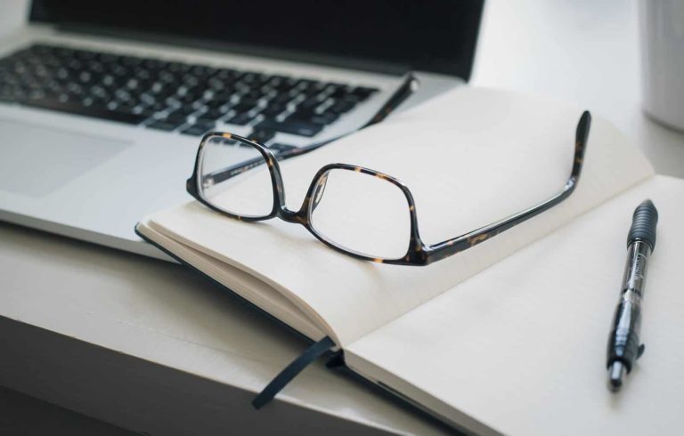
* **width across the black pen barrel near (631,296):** 0.010 m
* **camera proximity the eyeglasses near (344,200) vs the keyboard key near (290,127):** the eyeglasses
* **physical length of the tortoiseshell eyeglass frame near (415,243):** 0.187 m
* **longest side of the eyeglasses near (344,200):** 0.193 m
